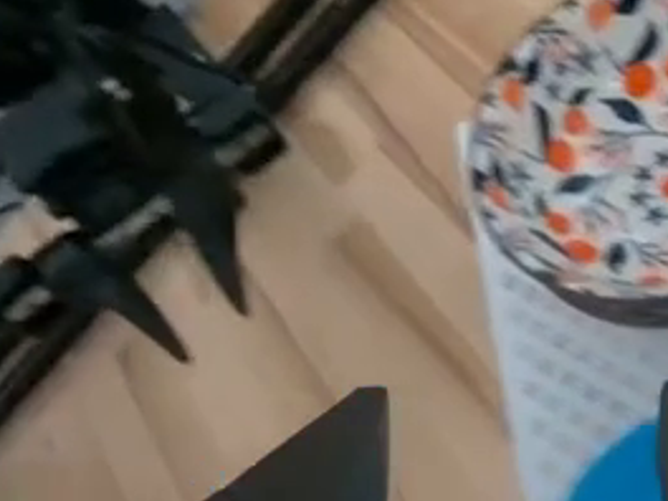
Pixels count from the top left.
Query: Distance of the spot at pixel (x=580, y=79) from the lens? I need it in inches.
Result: 11.4
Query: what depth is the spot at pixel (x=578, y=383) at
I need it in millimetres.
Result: 314
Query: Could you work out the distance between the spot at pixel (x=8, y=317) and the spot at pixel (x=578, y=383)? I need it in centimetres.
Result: 31.6
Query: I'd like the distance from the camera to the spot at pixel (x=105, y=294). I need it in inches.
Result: 17.4
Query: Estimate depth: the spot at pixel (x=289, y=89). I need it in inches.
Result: 26.4
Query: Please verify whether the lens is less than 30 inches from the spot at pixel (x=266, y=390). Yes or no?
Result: Yes.
